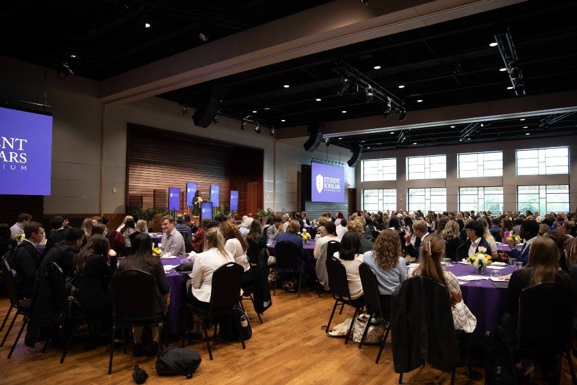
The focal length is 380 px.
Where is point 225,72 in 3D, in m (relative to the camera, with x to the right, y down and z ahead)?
(-1.34, -2.54, 8.09)

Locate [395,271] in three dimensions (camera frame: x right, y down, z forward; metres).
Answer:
(1.06, 0.78, 3.78)

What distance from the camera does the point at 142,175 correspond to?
1192 cm

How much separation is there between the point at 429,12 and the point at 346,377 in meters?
4.99

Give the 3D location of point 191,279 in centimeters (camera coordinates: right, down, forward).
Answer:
(-99, 88, 388)

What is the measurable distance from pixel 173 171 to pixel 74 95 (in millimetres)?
4181

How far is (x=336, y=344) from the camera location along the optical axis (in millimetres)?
4238

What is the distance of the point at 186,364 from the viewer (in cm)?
339

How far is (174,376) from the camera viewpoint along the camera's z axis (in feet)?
11.2

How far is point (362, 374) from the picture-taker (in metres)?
3.48

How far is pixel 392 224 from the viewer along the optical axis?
8812 mm

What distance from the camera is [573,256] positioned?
3.25m

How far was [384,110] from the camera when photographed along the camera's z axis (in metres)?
11.3

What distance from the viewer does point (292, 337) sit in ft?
14.7

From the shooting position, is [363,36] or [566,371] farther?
[363,36]

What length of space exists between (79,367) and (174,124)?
31.6 feet

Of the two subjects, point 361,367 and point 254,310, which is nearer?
point 361,367

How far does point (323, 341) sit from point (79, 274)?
2.66 m

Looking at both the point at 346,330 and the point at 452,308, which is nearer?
the point at 452,308

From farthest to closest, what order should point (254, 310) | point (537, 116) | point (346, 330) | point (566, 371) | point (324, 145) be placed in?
point (324, 145) → point (537, 116) → point (254, 310) → point (346, 330) → point (566, 371)

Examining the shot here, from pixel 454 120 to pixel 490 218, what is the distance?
3929 millimetres

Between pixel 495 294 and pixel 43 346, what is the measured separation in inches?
180

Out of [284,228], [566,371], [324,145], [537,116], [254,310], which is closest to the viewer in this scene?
[566,371]
